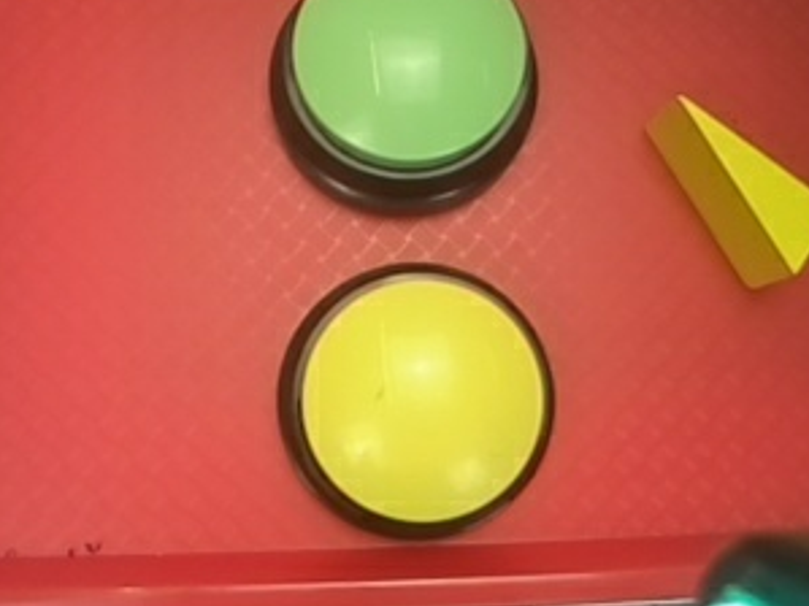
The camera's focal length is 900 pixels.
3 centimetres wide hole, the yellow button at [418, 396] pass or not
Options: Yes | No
No
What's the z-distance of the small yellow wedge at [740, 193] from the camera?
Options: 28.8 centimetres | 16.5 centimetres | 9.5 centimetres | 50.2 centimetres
28.8 centimetres
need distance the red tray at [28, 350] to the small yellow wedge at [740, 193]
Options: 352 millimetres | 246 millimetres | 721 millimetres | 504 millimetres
246 millimetres
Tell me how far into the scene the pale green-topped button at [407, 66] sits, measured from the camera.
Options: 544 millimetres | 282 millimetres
282 millimetres
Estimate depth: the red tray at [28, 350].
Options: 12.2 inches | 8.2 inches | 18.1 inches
12.2 inches
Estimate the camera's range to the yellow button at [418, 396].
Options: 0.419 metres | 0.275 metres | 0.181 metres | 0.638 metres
0.275 metres
